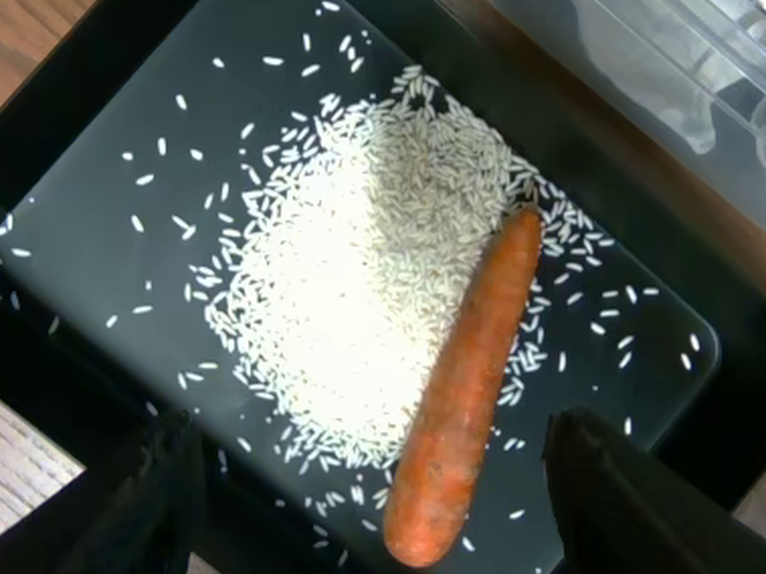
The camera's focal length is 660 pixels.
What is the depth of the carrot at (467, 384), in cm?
23.3
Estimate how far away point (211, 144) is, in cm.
24.5
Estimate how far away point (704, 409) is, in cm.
25.9
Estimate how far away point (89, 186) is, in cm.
24.2
